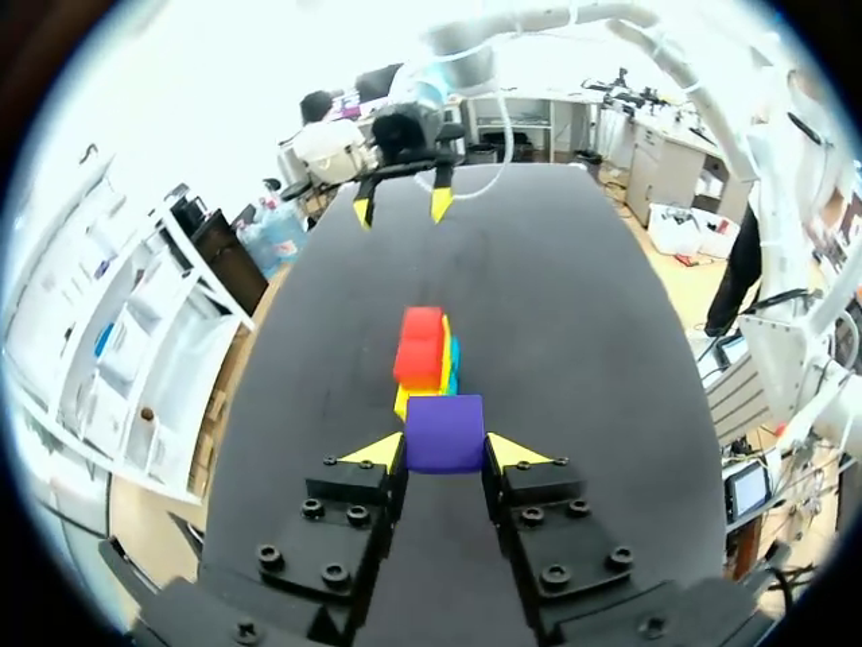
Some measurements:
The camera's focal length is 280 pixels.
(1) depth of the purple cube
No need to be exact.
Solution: Somewhere near 4 inches.
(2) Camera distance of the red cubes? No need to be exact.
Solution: 8 inches, roughly.
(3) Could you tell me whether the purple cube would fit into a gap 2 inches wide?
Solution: yes
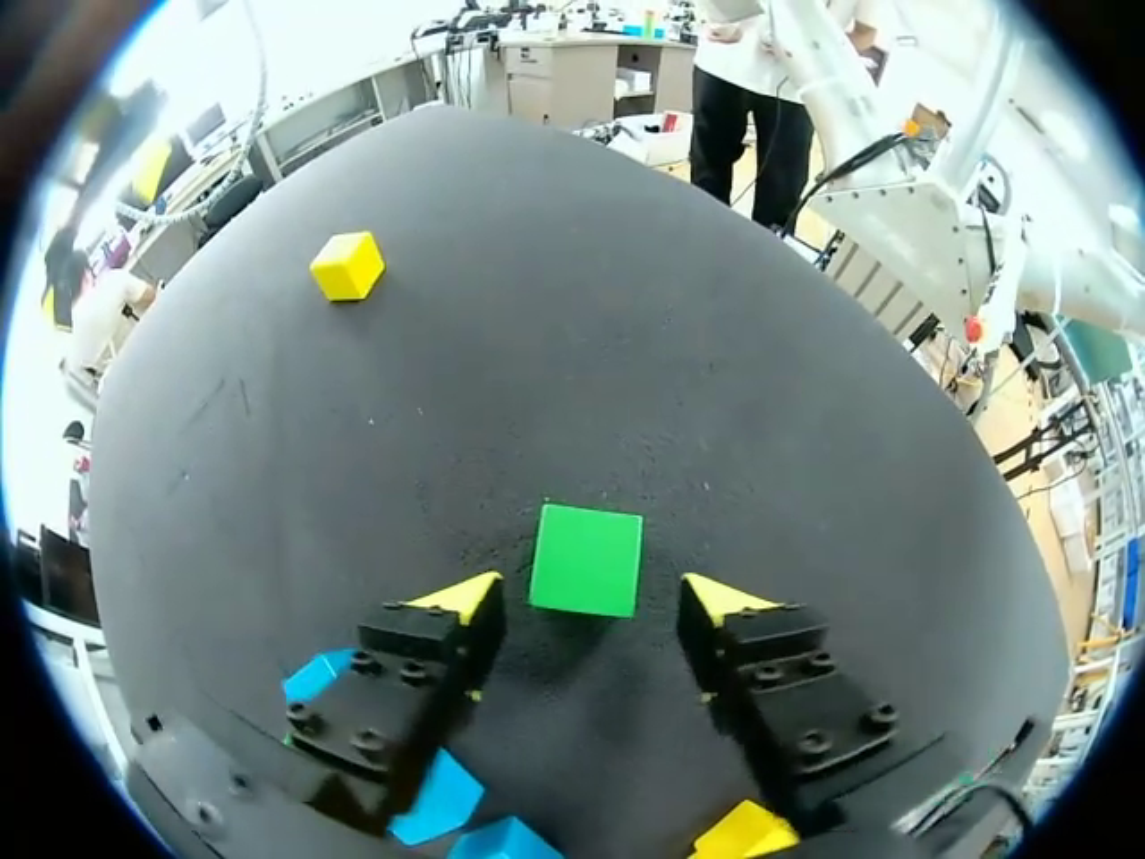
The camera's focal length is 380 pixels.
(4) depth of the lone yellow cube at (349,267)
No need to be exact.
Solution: Somewhere near 6 inches.
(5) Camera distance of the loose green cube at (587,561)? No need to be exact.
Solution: 4 inches, roughly.
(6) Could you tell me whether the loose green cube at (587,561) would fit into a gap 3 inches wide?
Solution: yes
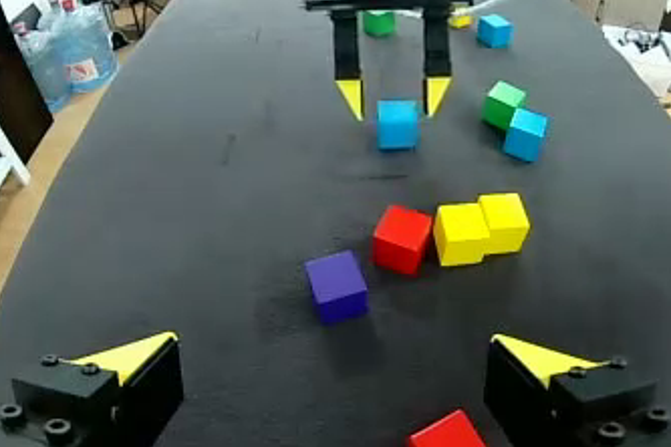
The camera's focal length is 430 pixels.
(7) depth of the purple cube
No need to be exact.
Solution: Somewhere near 10 inches.
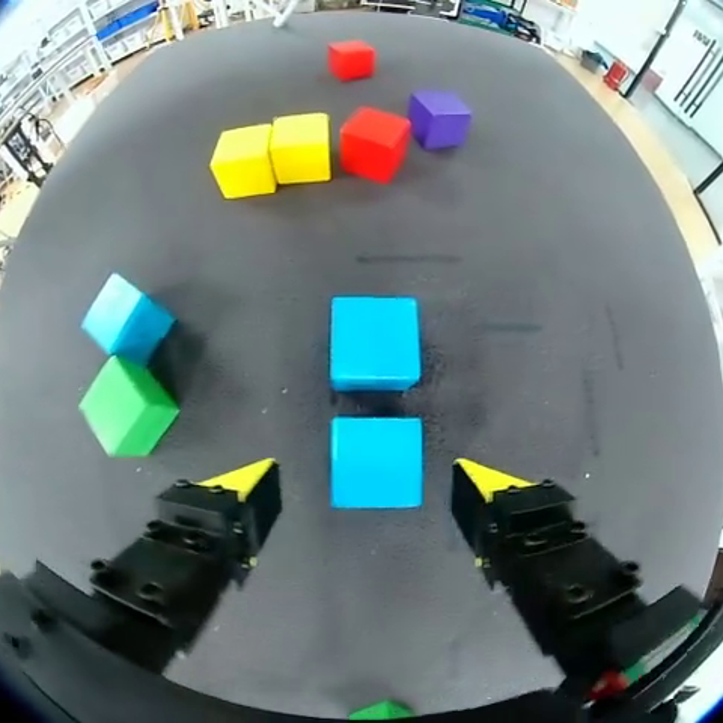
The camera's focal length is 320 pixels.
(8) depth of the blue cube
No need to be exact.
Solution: Somewhere near 4 inches.
